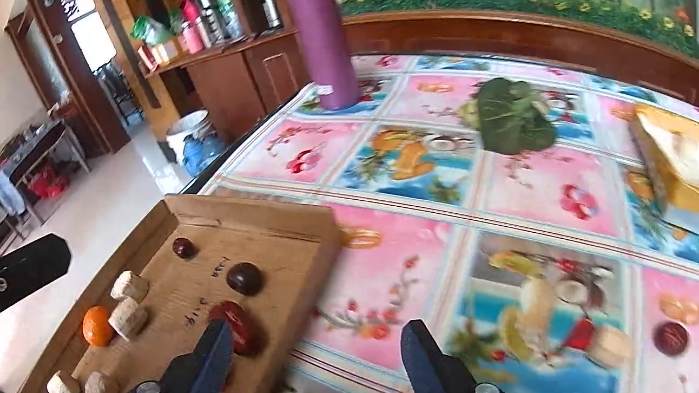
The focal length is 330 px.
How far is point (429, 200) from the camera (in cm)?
27.7
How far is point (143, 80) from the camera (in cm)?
183.6
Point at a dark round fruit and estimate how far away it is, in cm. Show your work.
Pixel: (243, 277)
Endpoints: (228, 271), (262, 285)
Size in the image = √((262 − 228)² + (285 − 271)²) = 37 px
True size ≈ 2.8 cm
Distance from the camera = focal length × true size ÷ size in the image = 330 × 2.8 ÷ 37 = 25.0 cm
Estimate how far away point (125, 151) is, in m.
3.050
